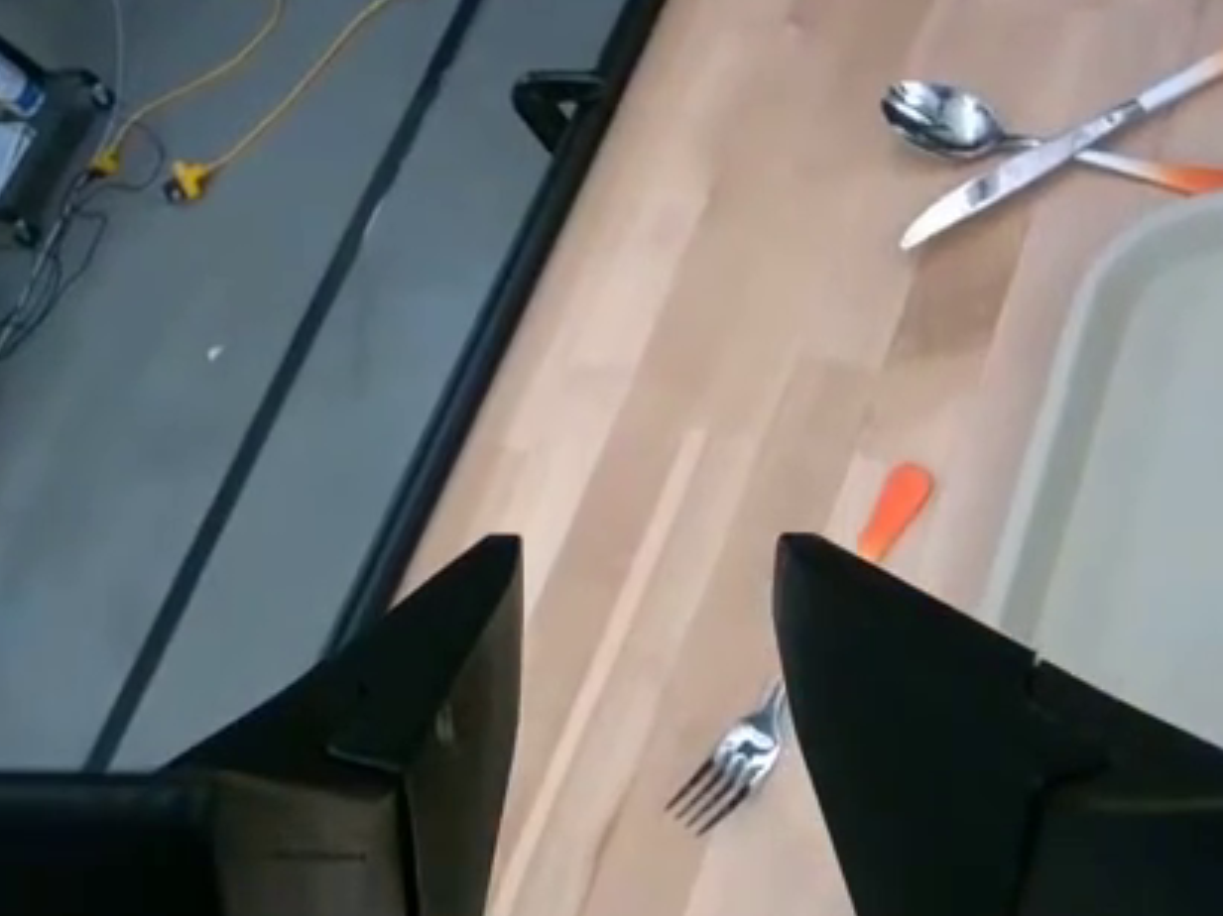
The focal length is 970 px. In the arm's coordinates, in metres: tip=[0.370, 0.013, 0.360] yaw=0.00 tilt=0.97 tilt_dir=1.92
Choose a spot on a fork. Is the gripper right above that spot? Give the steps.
Fork: at (745, 756)
Going straight down, the gripper lands at: (963, 871)
Error right in the picture ~ -0.086 m
Error up in the picture ~ 0.054 m
Picture right, in the arm's axes = (cos(yaw), sin(yaw)) = (cos(0.00), sin(0.00)) = (1.000, 0.000)
Picture up, in the arm's axes = (-sin(yaw), cos(yaw)) = (0.000, 1.000)
Move = error right * picture right + error up * picture up = -0.086 * (1.000, 0.000) + 0.054 * (0.000, 1.000) = (-0.086, 0.054) m
New position = tip + move = (0.370, 0.013) + (-0.086, 0.054) = (0.284, 0.067) m
Length of the move = sqrt((-0.086)**2 + 0.054**2) = 0.102 m
Lined up (within 0.02 m)? 0.102 >= 0.02, so no
